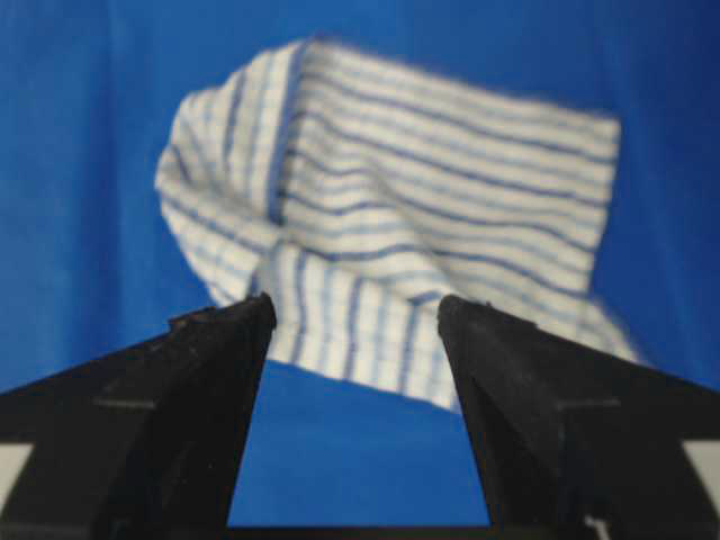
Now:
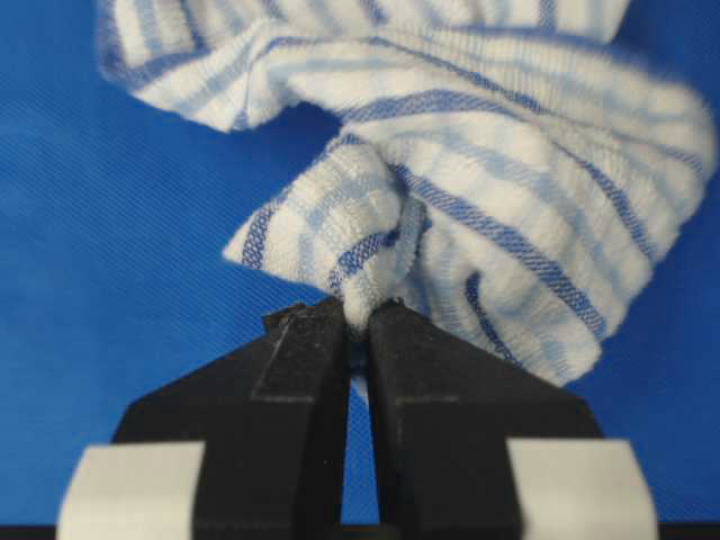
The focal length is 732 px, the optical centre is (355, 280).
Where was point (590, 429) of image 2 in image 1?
on the gripper
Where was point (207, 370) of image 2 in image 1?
on the gripper
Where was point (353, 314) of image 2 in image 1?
moved
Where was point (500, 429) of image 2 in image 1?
on the gripper
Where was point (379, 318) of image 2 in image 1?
on the gripper
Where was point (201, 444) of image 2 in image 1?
on the gripper
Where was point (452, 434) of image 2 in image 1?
on the gripper
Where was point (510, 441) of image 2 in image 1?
on the gripper
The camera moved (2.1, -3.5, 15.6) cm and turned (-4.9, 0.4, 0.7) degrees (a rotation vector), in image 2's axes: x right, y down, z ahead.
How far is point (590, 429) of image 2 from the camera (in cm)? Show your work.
Same point in image 1: it moves with the camera, so can't triangulate
Depth ≈ 8.1 cm
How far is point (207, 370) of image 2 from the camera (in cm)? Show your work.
Same point in image 1: it moves with the camera, so can't triangulate
Depth ≈ 9.7 cm
